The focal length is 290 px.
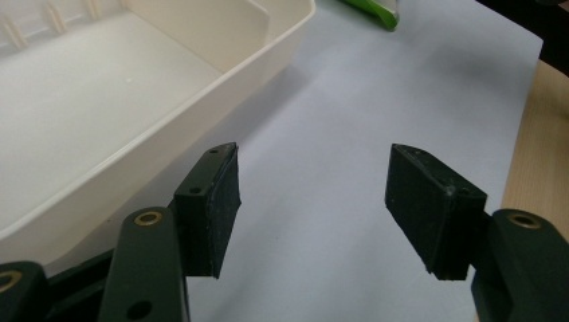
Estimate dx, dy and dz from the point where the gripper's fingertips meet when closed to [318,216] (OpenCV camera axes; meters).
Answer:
(0.010, 0.031, 0.062)

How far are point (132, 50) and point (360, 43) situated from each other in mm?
198

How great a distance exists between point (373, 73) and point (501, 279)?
22.3cm

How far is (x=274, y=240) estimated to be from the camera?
159 mm

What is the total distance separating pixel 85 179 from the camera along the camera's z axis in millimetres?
99

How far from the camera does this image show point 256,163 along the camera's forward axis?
7.16 inches

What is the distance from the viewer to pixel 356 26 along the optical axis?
0.29 meters

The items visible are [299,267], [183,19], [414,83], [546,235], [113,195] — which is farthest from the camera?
[414,83]

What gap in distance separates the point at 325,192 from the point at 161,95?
0.12m

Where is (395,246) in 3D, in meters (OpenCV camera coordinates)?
(0.067, 0.051, 0.176)

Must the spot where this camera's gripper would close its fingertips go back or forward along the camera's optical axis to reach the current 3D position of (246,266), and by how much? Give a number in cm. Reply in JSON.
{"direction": "forward", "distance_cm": 3.7}

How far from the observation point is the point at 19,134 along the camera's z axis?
15.3 cm

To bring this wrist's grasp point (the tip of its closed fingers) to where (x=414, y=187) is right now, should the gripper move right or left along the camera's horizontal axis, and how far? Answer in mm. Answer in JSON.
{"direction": "right", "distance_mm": 30}

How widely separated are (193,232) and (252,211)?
0.09 metres

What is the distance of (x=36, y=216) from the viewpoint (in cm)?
8.9

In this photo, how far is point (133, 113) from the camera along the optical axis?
0.585ft

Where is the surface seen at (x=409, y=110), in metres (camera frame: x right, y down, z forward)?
(0.106, -0.043, 0.245)

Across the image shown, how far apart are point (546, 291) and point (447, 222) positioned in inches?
0.96

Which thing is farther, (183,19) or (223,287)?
(183,19)

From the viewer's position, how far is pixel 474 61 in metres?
0.32

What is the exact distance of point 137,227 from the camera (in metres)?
0.07

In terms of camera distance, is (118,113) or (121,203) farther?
(118,113)

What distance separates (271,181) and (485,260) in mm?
122

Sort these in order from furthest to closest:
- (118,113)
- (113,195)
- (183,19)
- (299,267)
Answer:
(183,19) > (118,113) > (299,267) > (113,195)

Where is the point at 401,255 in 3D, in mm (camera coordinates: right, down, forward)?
(70, 57, 174)

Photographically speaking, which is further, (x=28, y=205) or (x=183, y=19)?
(x=183, y=19)

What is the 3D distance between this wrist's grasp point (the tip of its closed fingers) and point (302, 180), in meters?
0.07
